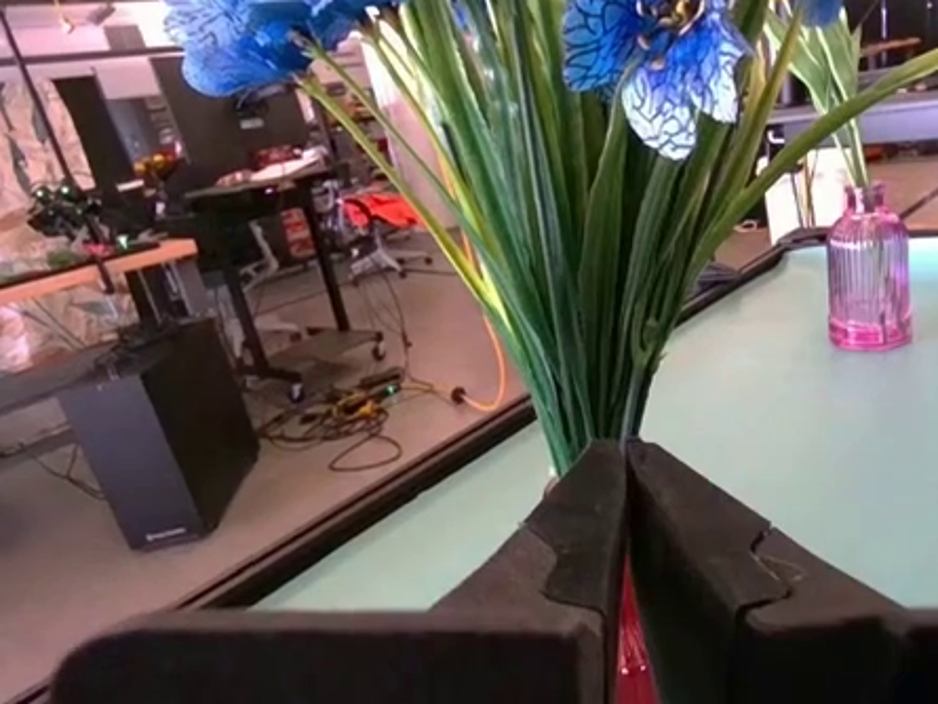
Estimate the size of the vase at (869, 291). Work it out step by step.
True size ≈ 12.8 cm
Edge pixels: (866, 188), (871, 351)
Size in the image = √((871 − 866)² + (351 − 188)²) = 163 px
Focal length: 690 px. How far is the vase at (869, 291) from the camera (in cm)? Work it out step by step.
Distance = focal length × true size / size in the image = 690 × 12.8 / 163 = 54.2 cm
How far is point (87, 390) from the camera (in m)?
1.993
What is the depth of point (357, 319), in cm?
420.9
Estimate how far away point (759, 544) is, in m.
0.070
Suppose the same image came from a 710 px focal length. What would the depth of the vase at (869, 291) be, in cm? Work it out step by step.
Distance = focal length × true size / size in the image = 710 × 12.8 / 163 = 55.8 cm
